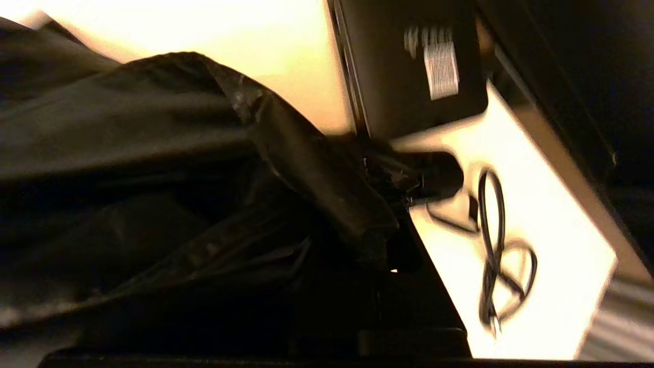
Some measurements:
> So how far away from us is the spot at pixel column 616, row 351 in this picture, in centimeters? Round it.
53 centimeters
